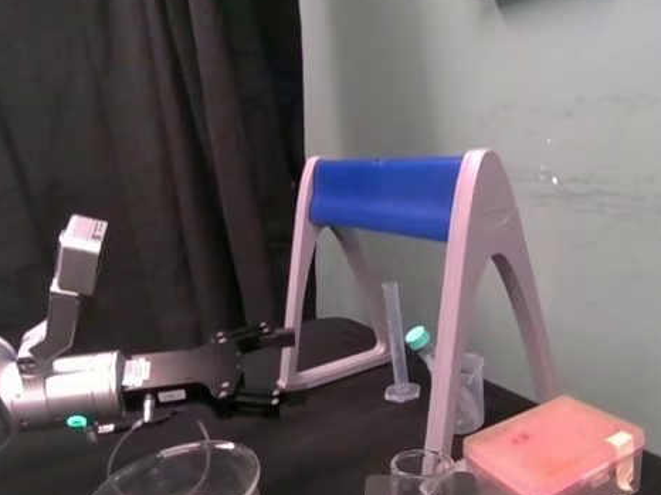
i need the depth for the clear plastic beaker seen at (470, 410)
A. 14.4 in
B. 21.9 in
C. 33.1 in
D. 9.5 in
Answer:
B
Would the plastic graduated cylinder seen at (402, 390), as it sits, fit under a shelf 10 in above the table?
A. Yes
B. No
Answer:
A
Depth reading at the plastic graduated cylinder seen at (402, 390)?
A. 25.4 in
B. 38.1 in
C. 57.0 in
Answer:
A
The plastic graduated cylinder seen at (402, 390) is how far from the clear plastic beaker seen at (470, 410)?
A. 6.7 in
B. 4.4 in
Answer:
B
